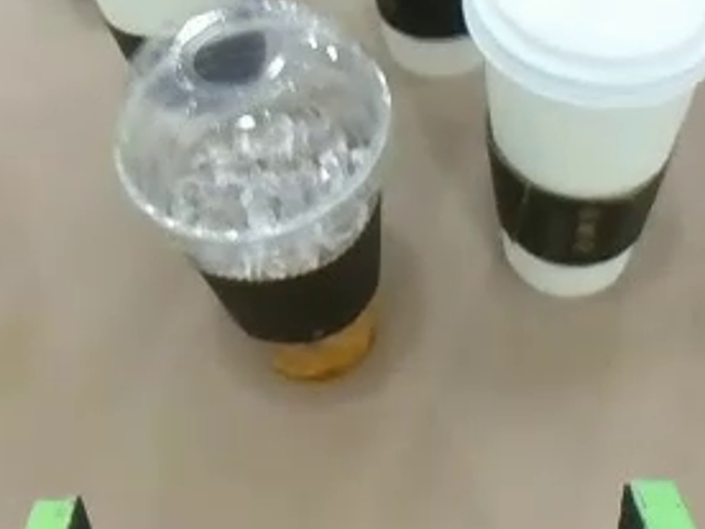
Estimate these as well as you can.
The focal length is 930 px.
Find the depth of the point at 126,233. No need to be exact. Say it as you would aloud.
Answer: four hundred fifty-eight millimetres
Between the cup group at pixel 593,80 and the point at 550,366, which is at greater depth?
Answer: the point at 550,366
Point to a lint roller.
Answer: can't see any lint roller
